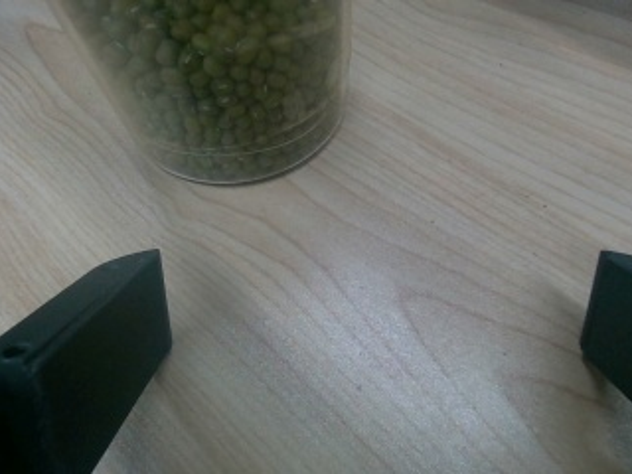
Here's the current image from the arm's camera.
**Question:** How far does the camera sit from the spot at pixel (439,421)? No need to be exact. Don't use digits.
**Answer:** nine centimetres

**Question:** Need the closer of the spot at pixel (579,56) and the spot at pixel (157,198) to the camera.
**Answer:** the spot at pixel (157,198)

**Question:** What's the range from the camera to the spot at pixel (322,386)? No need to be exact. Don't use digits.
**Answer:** ten centimetres

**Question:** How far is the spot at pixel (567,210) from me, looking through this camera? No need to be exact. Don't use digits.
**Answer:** twelve centimetres

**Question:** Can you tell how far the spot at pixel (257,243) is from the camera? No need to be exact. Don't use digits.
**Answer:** twelve centimetres

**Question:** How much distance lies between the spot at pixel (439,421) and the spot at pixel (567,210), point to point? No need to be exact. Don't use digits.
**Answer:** seven centimetres

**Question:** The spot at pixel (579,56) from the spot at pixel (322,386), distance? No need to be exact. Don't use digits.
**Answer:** fourteen centimetres

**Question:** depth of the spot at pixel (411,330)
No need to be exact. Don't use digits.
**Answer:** ten centimetres

